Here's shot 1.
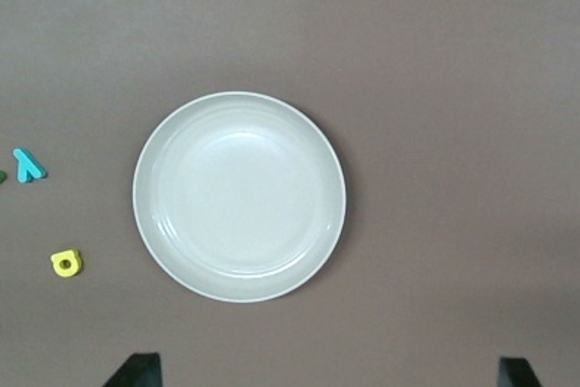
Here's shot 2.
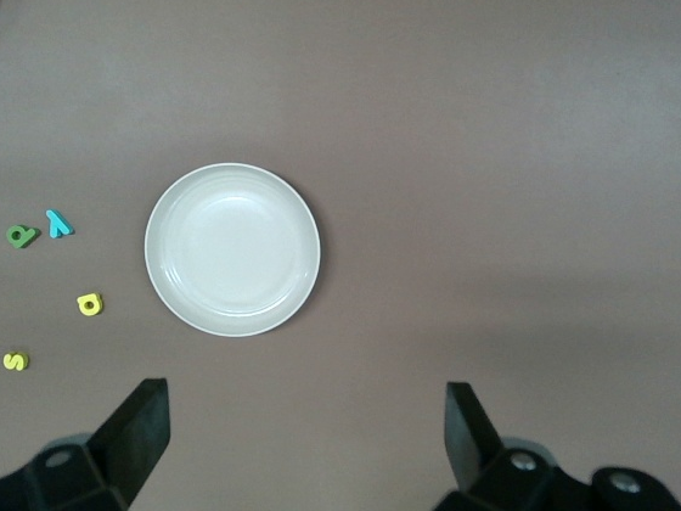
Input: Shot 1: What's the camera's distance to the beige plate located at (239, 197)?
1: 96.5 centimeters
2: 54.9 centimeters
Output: 2
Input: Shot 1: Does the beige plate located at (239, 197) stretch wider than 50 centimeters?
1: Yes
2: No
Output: 2
